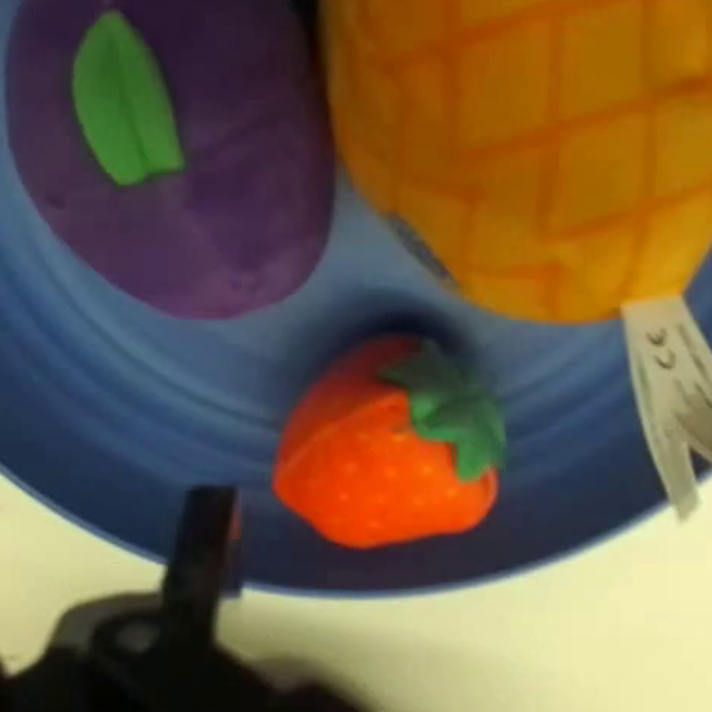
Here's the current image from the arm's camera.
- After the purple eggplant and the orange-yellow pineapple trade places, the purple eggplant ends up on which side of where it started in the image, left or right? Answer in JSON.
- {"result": "right"}
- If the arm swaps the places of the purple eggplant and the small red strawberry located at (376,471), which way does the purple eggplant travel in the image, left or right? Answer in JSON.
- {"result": "right"}
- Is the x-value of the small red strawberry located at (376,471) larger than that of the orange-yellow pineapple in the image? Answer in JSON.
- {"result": "no"}
